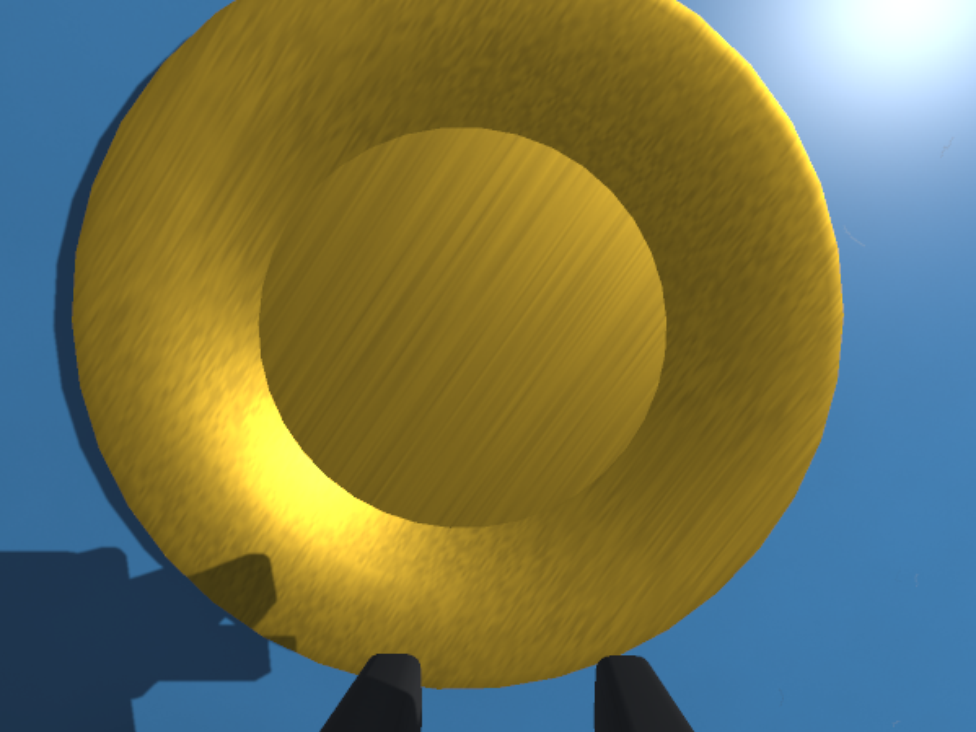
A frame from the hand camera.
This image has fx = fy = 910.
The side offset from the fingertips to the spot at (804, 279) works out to six centimetres to the right.
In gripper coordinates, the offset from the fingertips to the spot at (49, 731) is twelve centimetres to the left, nine centimetres down and eleven centimetres forward.
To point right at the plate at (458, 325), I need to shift one centimetre to the left and two centimetres up.
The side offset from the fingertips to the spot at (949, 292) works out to ten centimetres to the right.
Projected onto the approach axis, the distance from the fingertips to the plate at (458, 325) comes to eleven centimetres.
